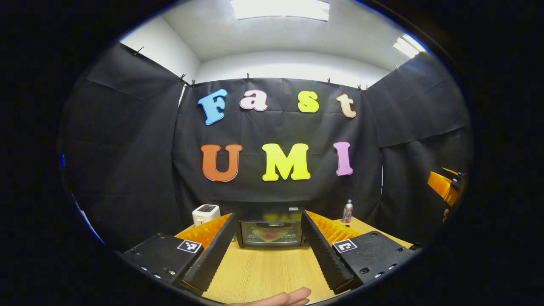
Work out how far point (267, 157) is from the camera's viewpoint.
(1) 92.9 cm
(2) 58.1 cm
(1) 92.9 cm
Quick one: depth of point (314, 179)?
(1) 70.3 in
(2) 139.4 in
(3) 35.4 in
(3) 35.4 in
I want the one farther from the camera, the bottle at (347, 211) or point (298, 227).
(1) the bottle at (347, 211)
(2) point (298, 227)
(1) the bottle at (347, 211)
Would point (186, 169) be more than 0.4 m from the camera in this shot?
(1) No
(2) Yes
(2) Yes
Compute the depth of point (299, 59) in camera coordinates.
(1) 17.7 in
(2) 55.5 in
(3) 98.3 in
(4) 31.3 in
(2) 55.5 in
